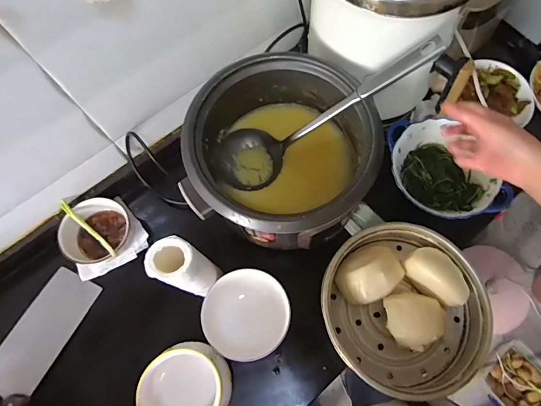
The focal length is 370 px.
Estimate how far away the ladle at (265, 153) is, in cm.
56.8
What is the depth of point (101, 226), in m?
0.633
